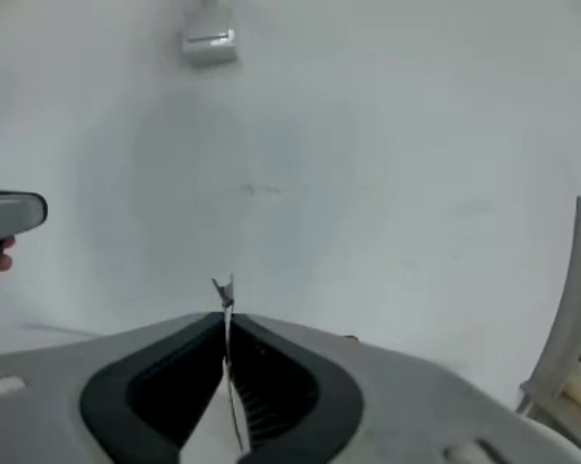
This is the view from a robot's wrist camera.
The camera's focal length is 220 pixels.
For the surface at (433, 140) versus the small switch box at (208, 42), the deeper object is the surface at (433, 140).
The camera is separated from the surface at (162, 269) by 356mm.
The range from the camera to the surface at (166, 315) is 374mm.
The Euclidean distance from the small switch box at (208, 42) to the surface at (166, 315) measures 477mm.
